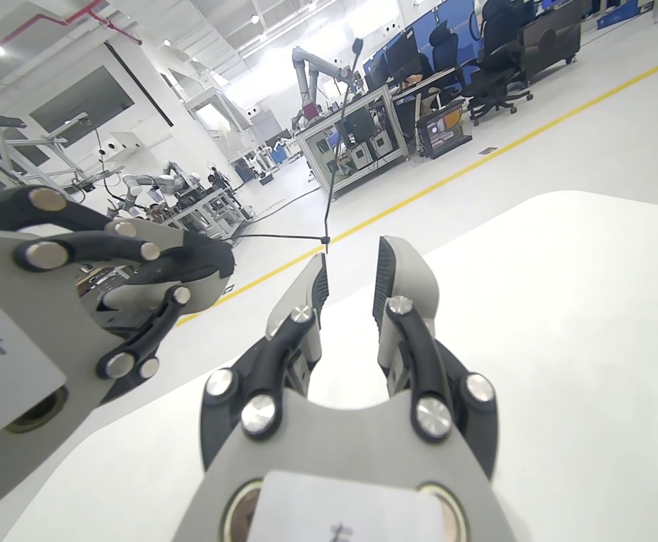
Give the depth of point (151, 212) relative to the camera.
3.66 m.
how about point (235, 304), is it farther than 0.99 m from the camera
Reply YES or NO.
YES.
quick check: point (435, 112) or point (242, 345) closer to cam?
Point (242, 345).
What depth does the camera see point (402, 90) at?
2.71 m.
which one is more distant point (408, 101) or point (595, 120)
Point (408, 101).
